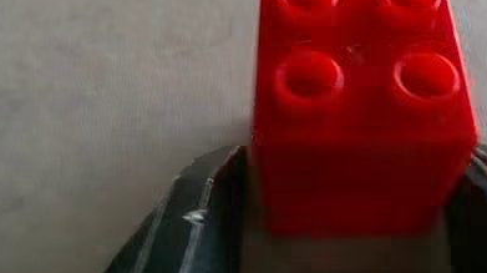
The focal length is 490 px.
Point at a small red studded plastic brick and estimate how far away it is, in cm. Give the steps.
Location: (360, 106)
Opposite edges: (254, 105), (470, 105)
Size in the image = 470 - 254 = 216 px
Physical size ~ 3.2 cm
Depth = focal length * physical size / size in the image = 490 * 3.2 / 216 = 7.3 cm
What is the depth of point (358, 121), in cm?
7.3
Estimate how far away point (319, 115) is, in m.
0.07
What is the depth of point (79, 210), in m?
0.10
